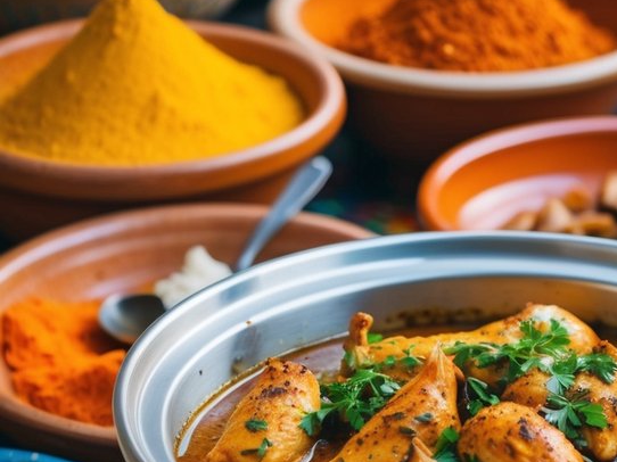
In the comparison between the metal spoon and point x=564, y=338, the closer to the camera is point x=564, y=338.
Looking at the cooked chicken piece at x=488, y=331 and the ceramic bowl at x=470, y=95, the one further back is the ceramic bowl.
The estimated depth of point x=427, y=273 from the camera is 0.962 meters.
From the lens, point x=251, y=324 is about 0.929 meters away.
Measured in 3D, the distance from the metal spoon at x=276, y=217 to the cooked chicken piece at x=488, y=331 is 0.224 meters.
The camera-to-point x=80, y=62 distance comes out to 1.189 meters.
